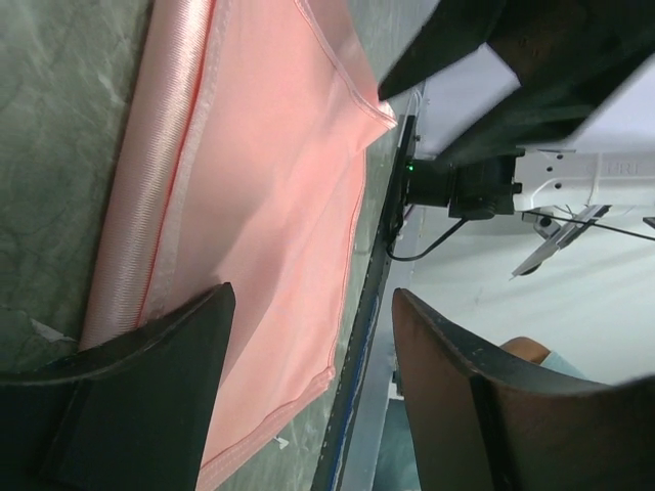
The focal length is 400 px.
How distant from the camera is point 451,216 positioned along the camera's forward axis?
20.79 inches

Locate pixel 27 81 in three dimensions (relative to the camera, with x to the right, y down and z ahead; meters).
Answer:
(-0.058, -0.032, 0.077)

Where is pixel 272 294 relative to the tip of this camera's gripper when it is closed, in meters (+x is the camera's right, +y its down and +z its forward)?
(-0.021, 0.005, 0.053)

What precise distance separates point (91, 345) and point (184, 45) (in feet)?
0.279

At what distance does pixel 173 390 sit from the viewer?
0.095 meters

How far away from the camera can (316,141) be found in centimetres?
23.0

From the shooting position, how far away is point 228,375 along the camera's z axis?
169 millimetres

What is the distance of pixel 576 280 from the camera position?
1.327m

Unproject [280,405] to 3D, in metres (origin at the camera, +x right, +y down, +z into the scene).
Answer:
(-0.026, 0.090, 0.229)

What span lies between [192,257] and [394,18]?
370 millimetres

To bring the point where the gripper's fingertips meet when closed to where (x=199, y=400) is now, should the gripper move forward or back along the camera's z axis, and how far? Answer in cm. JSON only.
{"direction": "back", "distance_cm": 3.6}

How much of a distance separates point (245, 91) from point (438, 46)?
0.347ft

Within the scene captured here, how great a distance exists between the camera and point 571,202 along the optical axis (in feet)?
1.491

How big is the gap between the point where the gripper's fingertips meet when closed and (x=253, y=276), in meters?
0.040

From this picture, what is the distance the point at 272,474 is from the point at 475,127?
0.225 metres

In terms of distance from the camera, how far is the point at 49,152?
8.3cm

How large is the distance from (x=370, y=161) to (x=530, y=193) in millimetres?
208

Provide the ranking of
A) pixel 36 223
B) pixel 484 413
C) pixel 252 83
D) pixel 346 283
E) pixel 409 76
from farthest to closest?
pixel 346 283 > pixel 409 76 > pixel 252 83 > pixel 36 223 > pixel 484 413

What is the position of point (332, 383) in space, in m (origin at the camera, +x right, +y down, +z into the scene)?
(0.005, 0.120, 0.356)

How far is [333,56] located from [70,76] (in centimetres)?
17.3

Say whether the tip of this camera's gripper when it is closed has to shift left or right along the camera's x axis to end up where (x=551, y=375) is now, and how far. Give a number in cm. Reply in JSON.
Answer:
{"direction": "right", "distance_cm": 4.7}

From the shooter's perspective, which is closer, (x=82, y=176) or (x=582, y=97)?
(x=82, y=176)

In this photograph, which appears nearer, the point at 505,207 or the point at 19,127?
the point at 19,127

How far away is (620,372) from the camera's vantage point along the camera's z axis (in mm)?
1640

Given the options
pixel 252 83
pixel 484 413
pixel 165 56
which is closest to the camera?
pixel 484 413

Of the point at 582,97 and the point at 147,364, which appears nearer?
the point at 147,364

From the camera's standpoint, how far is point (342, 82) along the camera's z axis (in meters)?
0.251
